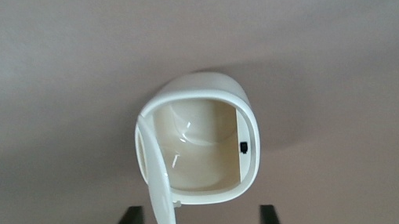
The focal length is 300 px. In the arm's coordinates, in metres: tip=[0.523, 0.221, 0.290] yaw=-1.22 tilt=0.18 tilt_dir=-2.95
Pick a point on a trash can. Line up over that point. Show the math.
Trash can: pixel (204, 144)
Spot straight below the gripper: (222, 80)
Error right in the picture: about -0.028 m
Error up in the picture: about -0.094 m
Picture right, in the arm's axes = (cos(yaw), sin(yaw)) = (cos(-1.22), sin(-1.22)) = (0.344, -0.939)
Picture up, in the arm's axes = (-sin(yaw), cos(yaw)) = (0.939, 0.344)
Move = error right * picture right + error up * picture up = -0.028 * (0.344, -0.939) + (-0.094) * (0.939, 0.344) = (-0.098, -0.006) m
Goal = tip + move = (0.523, 0.221) + (-0.098, -0.006) = (0.425, 0.215) m
Distance to move = sqrt((-0.098)^2 + (-0.006)^2) = 0.098 m
Lined up before the move (within 0.02 m)? 0.098 >= 0.02, so no
